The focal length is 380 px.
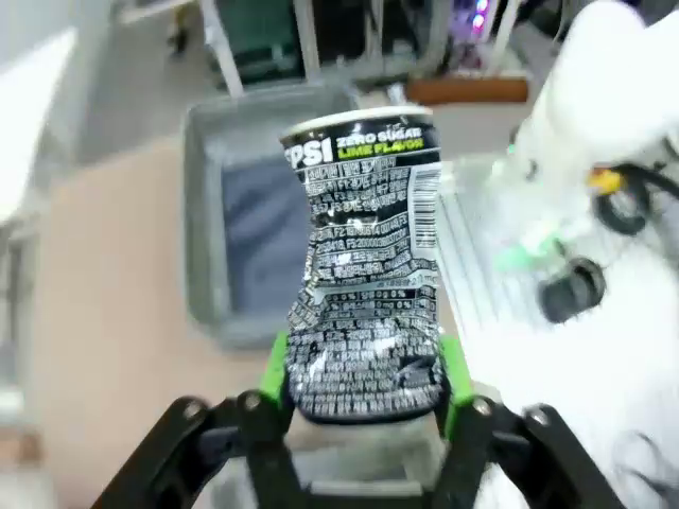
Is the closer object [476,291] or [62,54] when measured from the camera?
[476,291]

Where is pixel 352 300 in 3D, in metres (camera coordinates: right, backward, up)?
(0.004, -0.120, -0.013)

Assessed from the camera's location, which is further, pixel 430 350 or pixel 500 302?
pixel 500 302

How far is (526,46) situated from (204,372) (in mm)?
2189

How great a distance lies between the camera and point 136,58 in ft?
6.22

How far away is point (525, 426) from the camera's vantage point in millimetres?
88

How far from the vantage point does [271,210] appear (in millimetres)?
487

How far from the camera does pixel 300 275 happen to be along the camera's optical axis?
45.3 cm

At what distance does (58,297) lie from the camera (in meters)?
0.46

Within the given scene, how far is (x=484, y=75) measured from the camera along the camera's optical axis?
1.57m

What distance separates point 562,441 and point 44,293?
0.64 meters

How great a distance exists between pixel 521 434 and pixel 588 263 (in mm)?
522

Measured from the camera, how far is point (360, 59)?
153.5 centimetres

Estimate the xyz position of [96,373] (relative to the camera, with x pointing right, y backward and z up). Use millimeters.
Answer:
(-322, -423, -150)

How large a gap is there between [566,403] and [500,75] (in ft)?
5.26

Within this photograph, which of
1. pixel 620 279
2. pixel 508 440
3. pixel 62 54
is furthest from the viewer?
pixel 62 54

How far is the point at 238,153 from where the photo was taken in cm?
49.7

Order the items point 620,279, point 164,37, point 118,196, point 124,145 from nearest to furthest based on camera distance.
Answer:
point 118,196, point 620,279, point 124,145, point 164,37

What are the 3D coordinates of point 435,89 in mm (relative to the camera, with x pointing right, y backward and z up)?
(431, -1575, 765)

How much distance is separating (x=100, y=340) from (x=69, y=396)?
9.6 cm

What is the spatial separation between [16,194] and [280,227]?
563 millimetres

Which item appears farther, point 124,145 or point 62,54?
point 124,145

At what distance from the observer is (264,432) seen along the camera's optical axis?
0.297 ft
